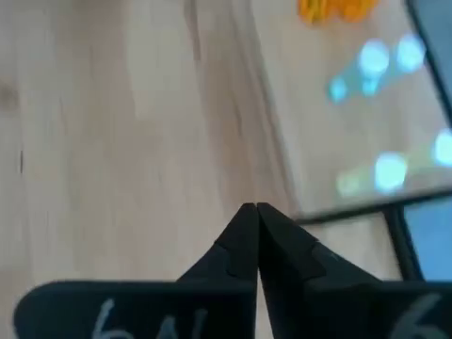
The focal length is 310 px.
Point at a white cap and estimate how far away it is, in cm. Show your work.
Position in the image: (410, 47)
Edge pixels: (396, 53), (425, 53)
Size in pixels = 425 - 396 = 29 px
True size ≈ 2.7 cm
Distance from the camera = focal length * true size / size in pixels = 310 * 2.7 / 29 = 28.9 cm
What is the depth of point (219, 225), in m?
0.41
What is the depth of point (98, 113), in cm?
40.9
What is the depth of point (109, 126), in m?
0.41
